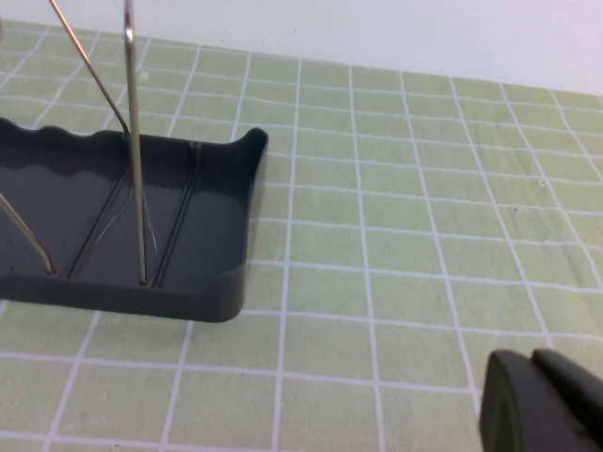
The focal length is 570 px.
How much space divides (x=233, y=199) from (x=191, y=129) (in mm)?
91

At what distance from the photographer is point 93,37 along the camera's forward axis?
548mm

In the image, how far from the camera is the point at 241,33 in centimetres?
56.6

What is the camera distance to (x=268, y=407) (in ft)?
0.947

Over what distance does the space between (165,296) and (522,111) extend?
41.5 cm

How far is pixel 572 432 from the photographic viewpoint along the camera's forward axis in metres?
0.084

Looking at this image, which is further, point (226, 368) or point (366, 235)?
point (366, 235)

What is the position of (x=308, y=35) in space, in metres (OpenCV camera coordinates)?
(0.009, -0.201, 0.568)

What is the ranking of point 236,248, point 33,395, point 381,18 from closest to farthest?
point 33,395, point 236,248, point 381,18

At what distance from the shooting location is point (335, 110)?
0.512m

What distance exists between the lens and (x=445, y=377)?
317 mm

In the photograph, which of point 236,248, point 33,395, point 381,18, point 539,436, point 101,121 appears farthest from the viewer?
point 381,18

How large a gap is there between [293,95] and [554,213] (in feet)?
0.797

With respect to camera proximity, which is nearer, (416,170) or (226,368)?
(226,368)

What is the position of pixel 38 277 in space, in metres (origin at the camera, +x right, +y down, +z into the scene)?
(-0.136, 0.020, 0.301)

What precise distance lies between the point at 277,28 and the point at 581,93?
1.071ft

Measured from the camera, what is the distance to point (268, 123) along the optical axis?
481 mm

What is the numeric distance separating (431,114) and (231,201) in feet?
0.762

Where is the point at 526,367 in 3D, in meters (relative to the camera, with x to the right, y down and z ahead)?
(0.041, 0.024, 0.105)

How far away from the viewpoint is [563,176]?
48.5 centimetres

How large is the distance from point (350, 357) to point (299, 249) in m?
0.087

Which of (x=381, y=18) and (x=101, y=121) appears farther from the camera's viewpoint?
(x=381, y=18)

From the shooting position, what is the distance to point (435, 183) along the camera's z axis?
45.2 centimetres
